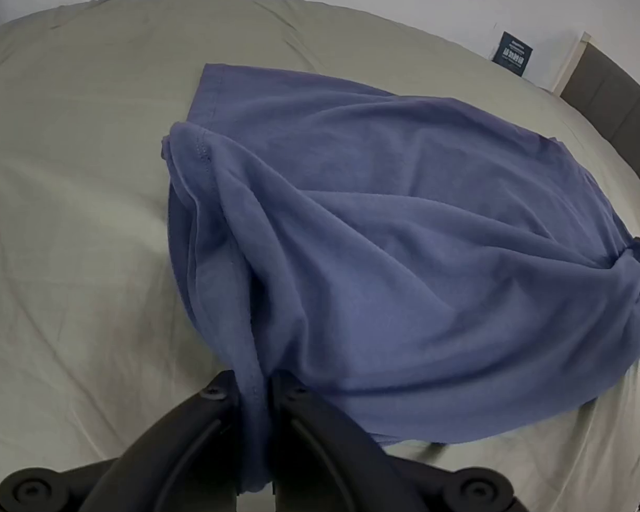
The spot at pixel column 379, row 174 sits 8.1 inches from the camera.
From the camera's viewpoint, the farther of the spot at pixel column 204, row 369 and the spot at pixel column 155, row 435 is the spot at pixel column 204, row 369.
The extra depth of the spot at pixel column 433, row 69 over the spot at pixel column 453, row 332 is 9.8 inches.
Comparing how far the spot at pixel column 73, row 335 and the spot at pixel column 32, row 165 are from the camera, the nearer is the spot at pixel column 73, row 335.
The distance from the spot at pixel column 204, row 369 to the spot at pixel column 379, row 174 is 6.5 inches.
